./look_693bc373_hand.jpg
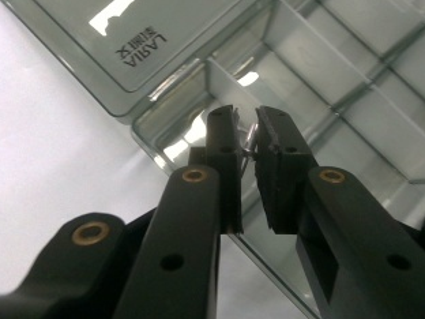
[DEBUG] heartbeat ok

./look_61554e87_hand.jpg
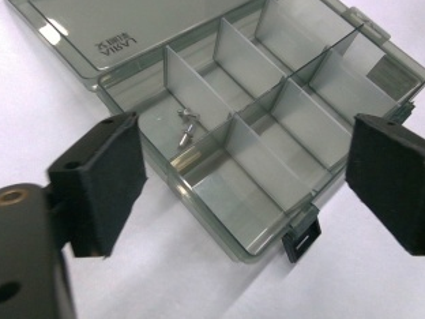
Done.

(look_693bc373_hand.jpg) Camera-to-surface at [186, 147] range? 174mm
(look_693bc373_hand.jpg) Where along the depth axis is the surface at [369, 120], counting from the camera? 159mm
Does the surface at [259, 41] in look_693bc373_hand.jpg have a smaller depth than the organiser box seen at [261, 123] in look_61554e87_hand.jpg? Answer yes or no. yes
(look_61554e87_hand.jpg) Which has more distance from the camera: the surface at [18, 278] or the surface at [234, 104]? the surface at [234, 104]
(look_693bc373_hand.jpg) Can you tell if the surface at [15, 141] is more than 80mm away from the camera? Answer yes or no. yes
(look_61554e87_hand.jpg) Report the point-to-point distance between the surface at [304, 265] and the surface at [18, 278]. 162mm
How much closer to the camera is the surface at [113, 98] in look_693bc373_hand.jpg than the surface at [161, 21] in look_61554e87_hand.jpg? 90mm
